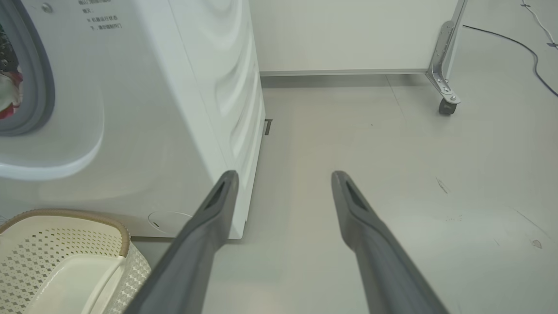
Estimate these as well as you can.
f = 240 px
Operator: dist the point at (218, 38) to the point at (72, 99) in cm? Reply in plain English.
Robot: It comes to 21.8 cm.
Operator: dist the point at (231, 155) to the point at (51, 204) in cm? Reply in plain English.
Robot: It comes to 34.7 cm.
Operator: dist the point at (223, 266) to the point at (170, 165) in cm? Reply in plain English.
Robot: It comes to 26.2 cm.
